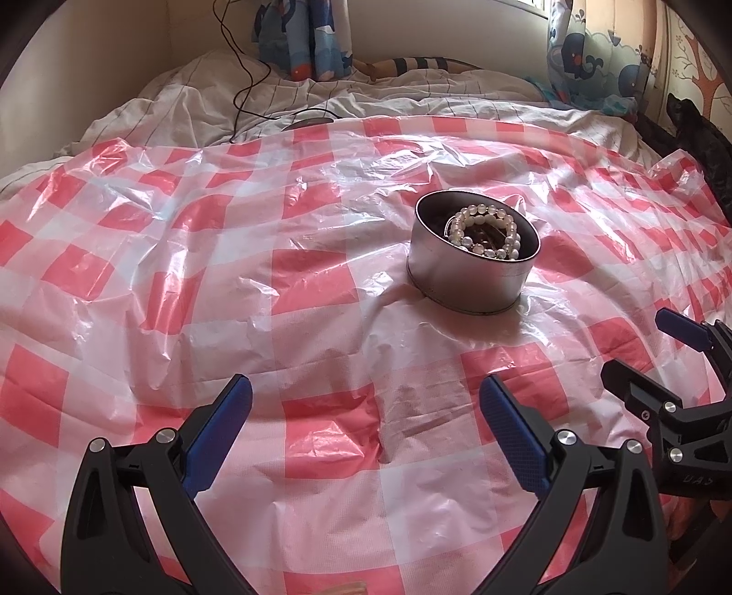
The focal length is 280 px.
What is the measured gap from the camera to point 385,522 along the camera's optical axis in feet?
0.351

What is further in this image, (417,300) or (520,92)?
(520,92)

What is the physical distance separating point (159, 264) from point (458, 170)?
1.081 ft

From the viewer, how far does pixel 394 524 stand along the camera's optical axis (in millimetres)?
106

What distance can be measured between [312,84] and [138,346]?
0.689 metres

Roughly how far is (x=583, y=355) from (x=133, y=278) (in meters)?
0.355

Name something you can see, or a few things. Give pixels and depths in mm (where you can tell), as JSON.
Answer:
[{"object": "white pearl bracelet", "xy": [485, 231]}, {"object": "red-and-white checked plastic sheet", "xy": [275, 297], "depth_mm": 180}, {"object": "round silver tin", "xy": [466, 278], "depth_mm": 173}]

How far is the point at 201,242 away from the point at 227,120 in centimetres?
46.0

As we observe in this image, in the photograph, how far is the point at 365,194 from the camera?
257mm

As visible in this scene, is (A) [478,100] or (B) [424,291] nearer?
(B) [424,291]

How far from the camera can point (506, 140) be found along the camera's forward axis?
1.244 feet

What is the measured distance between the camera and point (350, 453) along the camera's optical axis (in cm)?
13.5

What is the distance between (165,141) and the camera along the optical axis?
377 mm

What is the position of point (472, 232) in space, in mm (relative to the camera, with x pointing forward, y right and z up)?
(213, 89, 54)

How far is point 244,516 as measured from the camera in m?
0.100

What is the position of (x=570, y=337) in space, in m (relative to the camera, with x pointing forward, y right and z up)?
(0.159, 0.146, -0.027)

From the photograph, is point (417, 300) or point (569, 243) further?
point (569, 243)

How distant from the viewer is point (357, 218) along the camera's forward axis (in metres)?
0.231
